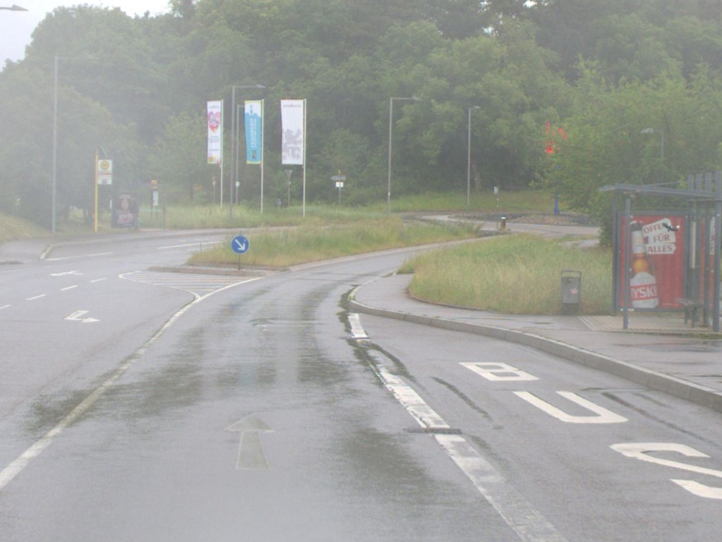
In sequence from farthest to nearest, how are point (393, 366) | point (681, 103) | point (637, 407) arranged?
point (681, 103)
point (393, 366)
point (637, 407)

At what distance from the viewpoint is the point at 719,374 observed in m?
21.7

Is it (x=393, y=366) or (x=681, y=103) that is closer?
(x=393, y=366)

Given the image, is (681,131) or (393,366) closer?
(393,366)

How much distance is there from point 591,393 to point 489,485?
7182 millimetres

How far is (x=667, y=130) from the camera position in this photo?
3008 inches

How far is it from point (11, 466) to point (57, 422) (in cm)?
298

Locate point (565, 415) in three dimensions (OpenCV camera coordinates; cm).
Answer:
(167, 117, 1810)

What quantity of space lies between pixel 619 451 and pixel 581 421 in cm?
210

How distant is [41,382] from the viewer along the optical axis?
2049 centimetres

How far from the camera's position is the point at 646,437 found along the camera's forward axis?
52.9 feet

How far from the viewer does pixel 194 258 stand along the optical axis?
6997 cm

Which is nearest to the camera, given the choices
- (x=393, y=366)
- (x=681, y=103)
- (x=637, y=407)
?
(x=637, y=407)

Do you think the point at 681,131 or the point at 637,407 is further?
the point at 681,131

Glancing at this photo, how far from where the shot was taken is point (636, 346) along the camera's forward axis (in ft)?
86.6

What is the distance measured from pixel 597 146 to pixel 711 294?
4237cm

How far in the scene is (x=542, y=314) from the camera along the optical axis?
34.5 metres

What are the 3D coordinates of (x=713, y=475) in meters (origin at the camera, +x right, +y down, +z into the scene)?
(2.18, 1.25, 13.71)

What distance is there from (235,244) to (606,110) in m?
14.2

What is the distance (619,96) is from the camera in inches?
3139

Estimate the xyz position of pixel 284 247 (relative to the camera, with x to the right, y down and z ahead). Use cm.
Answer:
(-266, -79, 7715)

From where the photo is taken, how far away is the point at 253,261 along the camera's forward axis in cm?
7032

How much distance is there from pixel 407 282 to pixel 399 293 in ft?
9.32
